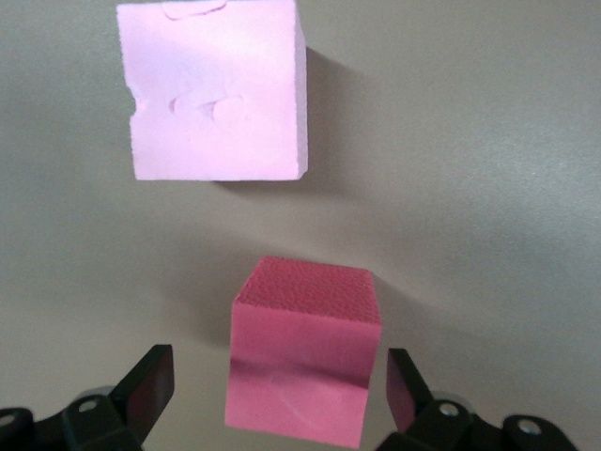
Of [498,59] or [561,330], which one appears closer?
[498,59]

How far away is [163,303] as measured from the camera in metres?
0.21

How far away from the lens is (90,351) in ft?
0.74

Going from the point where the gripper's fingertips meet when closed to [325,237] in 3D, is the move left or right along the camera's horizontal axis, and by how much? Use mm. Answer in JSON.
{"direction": "right", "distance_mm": 22}

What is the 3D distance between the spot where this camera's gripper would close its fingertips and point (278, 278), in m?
0.04

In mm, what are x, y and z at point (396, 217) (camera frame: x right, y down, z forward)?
(49, -6, 190)

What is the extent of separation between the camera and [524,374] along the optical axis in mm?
204

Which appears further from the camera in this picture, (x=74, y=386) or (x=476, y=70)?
(x=74, y=386)

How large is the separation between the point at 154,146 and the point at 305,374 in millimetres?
106

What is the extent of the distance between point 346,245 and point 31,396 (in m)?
0.23

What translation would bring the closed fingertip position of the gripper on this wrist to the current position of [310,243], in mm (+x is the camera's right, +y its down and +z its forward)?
(14, -55, 33)

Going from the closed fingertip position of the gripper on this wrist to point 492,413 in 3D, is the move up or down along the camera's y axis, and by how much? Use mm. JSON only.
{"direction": "down", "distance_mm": 46}

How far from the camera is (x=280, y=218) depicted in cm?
19.6

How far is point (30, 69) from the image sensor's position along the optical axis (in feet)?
0.62

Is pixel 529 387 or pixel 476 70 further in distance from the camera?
pixel 529 387

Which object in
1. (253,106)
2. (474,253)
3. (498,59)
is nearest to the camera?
(253,106)

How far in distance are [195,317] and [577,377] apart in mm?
219

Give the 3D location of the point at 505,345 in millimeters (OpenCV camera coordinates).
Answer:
(112, 64, 201)

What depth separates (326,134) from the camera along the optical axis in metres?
0.18

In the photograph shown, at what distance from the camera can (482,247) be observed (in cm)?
18.9

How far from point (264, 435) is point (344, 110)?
201 mm

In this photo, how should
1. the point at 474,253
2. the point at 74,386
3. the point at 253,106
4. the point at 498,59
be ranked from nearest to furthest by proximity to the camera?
the point at 253,106
the point at 498,59
the point at 474,253
the point at 74,386

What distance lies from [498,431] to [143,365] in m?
0.12

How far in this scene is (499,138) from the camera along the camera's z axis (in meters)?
0.18

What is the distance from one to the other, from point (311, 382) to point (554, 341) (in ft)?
0.47

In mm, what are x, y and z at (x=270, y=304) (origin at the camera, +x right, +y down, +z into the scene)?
(-13, 30, 146)

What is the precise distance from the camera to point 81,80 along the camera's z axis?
189 millimetres
